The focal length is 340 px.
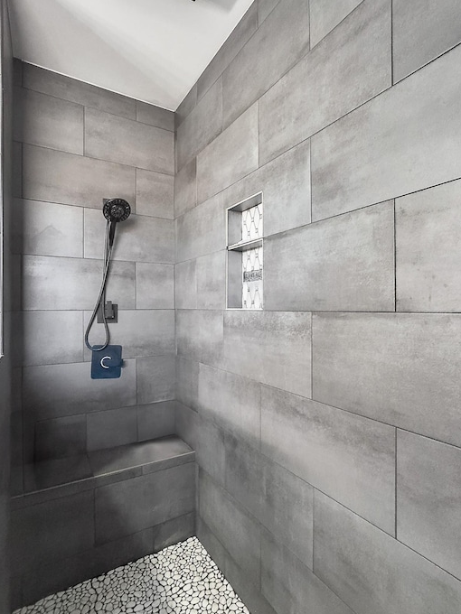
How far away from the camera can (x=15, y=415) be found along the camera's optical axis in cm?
174

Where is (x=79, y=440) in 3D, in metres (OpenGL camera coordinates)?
(-0.85, -0.75, -1.94)

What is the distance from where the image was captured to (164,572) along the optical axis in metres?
1.70

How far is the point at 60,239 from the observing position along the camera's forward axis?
187 centimetres

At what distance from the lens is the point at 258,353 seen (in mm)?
1391

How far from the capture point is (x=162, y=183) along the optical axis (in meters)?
2.18

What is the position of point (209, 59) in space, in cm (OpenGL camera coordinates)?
(-11, 133, -175)

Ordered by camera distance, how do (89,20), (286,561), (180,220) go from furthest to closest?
(180,220) > (89,20) > (286,561)

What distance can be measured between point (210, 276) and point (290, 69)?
978mm

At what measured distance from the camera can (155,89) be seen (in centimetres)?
201

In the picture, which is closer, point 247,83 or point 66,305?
point 247,83

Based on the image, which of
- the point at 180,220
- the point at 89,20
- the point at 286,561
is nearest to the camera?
the point at 286,561

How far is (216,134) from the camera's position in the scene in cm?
170

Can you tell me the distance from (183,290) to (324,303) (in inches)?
47.4

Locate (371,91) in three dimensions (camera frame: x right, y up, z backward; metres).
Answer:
(0.39, 0.60, -0.90)

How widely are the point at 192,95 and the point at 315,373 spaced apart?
70.9 inches

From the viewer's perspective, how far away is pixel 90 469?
177cm

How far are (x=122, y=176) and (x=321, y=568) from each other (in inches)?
83.4

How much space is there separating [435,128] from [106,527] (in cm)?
208

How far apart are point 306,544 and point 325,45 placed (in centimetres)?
164

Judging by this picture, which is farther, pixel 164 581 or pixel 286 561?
pixel 164 581

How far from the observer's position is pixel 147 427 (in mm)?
2123
